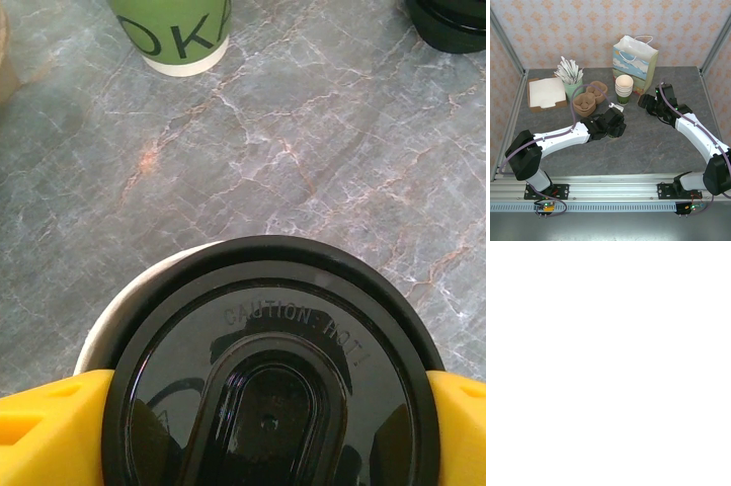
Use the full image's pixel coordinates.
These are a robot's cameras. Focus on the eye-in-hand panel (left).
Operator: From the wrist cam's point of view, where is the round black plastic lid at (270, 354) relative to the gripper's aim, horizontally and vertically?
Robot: 0.000 m to the right and 0.013 m up
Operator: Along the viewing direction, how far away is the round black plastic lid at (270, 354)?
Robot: approximately 0.085 m
